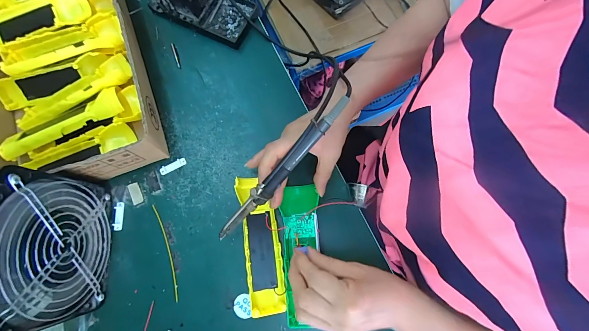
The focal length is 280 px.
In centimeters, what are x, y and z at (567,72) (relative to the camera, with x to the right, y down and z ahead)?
(15.8, -5.4, 17.0)

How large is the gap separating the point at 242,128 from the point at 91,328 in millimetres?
320

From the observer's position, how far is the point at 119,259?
0.359 metres

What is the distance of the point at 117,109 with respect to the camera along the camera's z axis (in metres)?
0.362

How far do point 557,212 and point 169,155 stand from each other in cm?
39.5

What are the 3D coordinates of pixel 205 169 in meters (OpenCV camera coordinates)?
(-0.123, 0.005, 0.382)

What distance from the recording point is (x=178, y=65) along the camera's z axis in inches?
16.63

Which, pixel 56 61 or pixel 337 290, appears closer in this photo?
pixel 337 290

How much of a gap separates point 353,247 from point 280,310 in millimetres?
119

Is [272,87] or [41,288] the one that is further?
[272,87]

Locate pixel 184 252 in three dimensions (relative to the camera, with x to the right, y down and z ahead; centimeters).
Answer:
(-14.3, 11.3, 35.6)

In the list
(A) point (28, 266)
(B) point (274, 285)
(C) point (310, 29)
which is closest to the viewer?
(A) point (28, 266)

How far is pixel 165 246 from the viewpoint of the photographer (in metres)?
0.360

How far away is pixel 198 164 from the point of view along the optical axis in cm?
38.5

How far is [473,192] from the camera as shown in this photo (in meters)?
0.204

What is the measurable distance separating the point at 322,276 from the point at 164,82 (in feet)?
1.151

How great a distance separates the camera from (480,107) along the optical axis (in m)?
0.206

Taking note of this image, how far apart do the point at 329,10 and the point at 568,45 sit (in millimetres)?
556

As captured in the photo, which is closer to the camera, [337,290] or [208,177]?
[337,290]

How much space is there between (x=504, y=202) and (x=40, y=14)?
59.9 cm

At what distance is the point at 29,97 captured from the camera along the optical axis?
1.319ft

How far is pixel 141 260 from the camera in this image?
0.357 metres

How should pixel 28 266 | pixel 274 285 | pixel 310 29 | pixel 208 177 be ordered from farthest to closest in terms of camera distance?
pixel 310 29 → pixel 208 177 → pixel 274 285 → pixel 28 266
